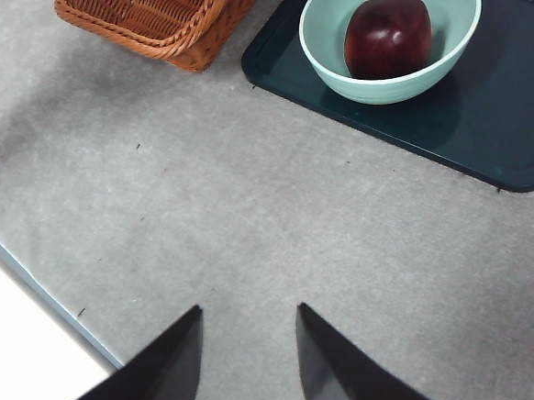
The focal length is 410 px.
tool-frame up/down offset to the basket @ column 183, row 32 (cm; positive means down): -9.2
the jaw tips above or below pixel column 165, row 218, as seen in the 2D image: below
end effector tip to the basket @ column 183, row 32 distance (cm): 29.0
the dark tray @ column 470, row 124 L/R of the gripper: right
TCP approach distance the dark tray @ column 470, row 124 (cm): 20.1
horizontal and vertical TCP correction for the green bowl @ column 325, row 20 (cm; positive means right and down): (6.2, -10.0)
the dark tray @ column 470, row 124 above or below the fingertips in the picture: above
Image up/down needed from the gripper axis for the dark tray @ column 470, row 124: up
